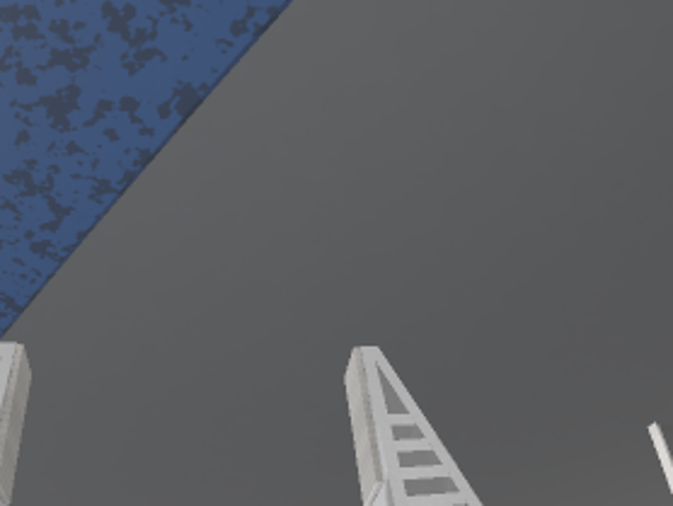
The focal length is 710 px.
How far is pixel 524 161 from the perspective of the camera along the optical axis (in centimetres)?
131.7

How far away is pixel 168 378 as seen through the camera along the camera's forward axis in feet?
5.425

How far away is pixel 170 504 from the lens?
2.188 m

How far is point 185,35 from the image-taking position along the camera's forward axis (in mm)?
131

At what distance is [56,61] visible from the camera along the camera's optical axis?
0.424ft

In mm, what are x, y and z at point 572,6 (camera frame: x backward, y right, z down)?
(-1086, 401, -393)

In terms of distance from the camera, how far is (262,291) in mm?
1468

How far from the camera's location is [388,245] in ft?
4.675

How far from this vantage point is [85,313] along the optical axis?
144.1cm

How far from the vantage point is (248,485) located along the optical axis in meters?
2.135

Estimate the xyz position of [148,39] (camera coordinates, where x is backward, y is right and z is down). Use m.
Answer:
(-0.130, -0.036, -0.041)
